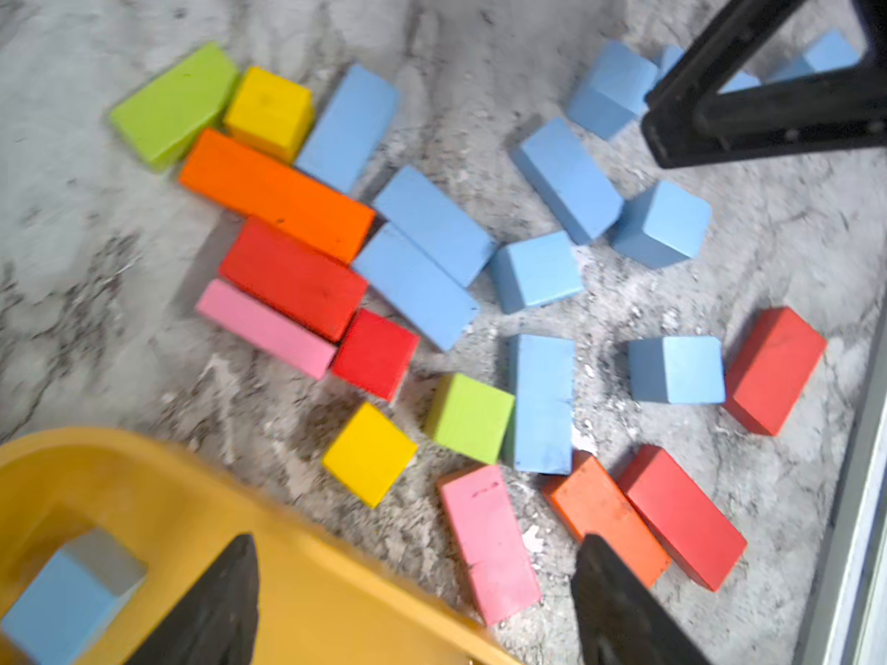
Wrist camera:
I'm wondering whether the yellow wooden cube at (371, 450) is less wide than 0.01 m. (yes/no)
no

